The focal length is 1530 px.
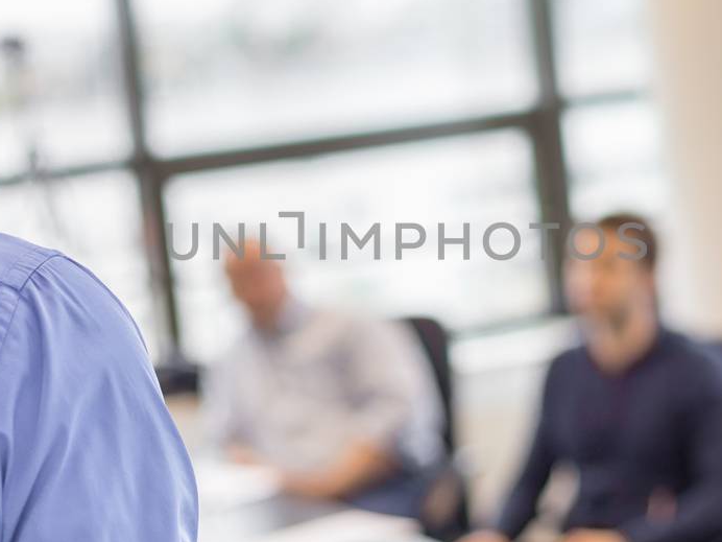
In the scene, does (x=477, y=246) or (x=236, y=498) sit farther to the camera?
(x=477, y=246)

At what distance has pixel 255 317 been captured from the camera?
426 centimetres

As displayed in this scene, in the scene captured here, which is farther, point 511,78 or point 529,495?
point 511,78

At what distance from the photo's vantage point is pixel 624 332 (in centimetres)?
351

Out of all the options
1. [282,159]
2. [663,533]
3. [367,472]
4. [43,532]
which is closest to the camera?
[43,532]

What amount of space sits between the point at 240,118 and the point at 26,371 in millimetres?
4657

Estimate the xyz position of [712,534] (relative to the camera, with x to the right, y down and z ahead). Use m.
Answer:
(0.73, 0.55, 3.17)

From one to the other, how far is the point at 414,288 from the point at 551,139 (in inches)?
30.4

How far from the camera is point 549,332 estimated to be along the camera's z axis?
19.2ft

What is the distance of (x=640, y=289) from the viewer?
3464 millimetres

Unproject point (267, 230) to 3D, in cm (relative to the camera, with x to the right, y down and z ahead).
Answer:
(-31, -14, 517)

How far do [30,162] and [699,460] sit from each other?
2309 millimetres

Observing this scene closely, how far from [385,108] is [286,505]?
2684 millimetres

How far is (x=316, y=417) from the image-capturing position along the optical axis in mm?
4210

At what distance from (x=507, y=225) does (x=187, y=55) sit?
4.23 ft

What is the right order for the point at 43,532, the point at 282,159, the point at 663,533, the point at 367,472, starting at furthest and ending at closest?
the point at 282,159 > the point at 367,472 > the point at 663,533 > the point at 43,532

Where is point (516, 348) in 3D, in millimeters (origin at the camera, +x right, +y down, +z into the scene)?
(593, 293, 5807)

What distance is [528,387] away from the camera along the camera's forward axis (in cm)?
573

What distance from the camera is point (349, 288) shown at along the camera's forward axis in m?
5.63

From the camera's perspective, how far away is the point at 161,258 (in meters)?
5.34

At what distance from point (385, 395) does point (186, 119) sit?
5.78 ft

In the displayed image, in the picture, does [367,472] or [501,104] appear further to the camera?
[501,104]

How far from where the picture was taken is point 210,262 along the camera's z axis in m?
5.35
